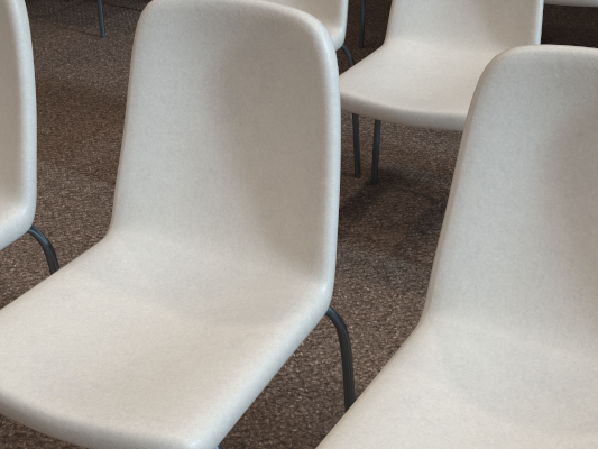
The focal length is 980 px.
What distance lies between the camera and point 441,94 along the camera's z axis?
2.40 metres

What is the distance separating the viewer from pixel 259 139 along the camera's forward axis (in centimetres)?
163

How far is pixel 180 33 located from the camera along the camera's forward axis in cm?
161

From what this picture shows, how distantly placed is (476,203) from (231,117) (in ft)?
1.48

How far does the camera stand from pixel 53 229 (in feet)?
9.04

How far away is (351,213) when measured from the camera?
2.83 metres

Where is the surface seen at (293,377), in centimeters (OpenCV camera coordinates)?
(-1, 33, 216)

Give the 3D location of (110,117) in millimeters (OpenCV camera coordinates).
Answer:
(-667, -381, 3480)

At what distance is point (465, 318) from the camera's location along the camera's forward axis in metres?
1.49

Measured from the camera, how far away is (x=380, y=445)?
4.16 ft

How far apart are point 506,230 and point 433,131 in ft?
6.34

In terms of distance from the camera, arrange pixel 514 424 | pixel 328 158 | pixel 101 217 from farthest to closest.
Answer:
pixel 101 217
pixel 328 158
pixel 514 424

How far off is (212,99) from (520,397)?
695mm

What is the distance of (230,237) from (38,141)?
1797 mm

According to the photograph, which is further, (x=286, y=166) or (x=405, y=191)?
(x=405, y=191)

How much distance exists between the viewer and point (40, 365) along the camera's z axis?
1435mm

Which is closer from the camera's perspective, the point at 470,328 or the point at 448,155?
the point at 470,328

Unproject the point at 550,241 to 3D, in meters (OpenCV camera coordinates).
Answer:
(0.37, 0.02, 1.44)

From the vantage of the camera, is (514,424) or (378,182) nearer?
(514,424)

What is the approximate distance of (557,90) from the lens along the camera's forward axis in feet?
4.46

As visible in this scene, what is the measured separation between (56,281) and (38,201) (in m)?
1.36

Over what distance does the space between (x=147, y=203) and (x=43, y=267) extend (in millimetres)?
946

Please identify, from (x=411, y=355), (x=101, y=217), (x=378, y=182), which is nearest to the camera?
(x=411, y=355)
